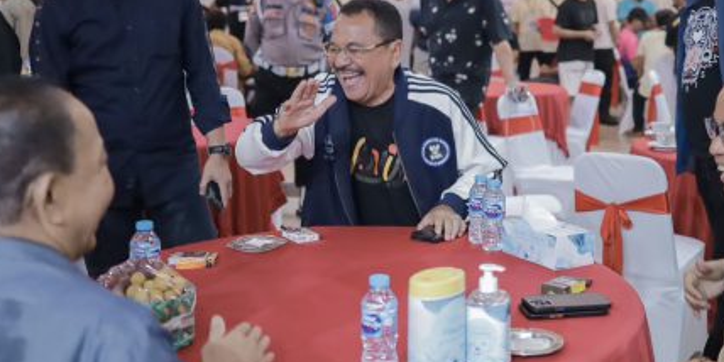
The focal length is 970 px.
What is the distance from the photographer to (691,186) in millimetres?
4002

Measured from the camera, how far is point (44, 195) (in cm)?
109

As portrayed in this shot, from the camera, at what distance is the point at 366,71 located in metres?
2.63

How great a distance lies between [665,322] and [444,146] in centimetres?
118

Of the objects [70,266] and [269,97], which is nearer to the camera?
[70,266]

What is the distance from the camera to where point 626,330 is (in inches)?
68.7

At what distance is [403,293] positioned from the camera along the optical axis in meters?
1.97

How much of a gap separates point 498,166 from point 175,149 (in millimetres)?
1007

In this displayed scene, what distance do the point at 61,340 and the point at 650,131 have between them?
156 inches

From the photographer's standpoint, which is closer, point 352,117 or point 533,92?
point 352,117

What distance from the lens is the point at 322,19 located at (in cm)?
583

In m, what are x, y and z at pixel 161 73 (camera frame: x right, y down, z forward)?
(-0.61, -0.33, 2.94)

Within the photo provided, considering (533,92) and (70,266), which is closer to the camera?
(70,266)

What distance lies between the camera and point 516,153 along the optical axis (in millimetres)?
5190

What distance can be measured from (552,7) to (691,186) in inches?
263

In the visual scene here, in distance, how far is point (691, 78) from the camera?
323 cm

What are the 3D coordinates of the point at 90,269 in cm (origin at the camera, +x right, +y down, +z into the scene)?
(-83, 27, 297)

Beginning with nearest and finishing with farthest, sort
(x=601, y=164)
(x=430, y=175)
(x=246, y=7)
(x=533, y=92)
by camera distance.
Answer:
(x=430, y=175), (x=601, y=164), (x=533, y=92), (x=246, y=7)

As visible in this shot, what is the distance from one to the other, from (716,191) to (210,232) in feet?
5.38

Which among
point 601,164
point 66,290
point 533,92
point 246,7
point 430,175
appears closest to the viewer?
point 66,290

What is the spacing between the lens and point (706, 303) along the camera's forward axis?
214 centimetres

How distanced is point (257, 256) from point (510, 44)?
3485mm

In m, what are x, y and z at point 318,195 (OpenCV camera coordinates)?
(-0.13, 0.04, 2.82)
